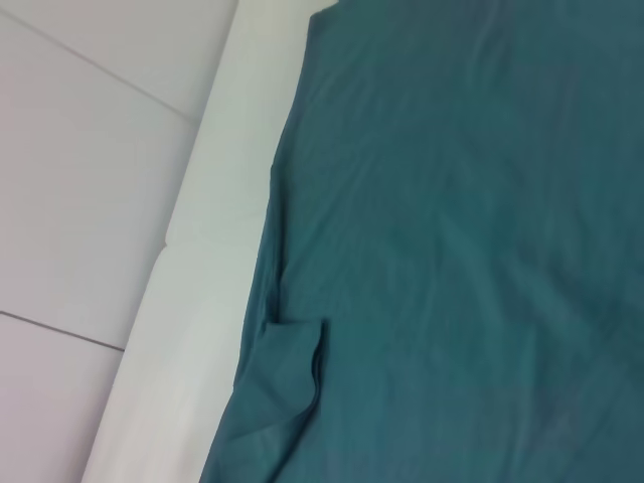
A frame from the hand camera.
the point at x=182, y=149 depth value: 96.9 cm
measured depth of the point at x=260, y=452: 49.8 cm
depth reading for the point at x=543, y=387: 33.2 cm
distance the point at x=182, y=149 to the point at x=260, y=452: 59.5 cm
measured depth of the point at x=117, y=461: 73.5 cm
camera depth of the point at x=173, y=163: 95.5 cm
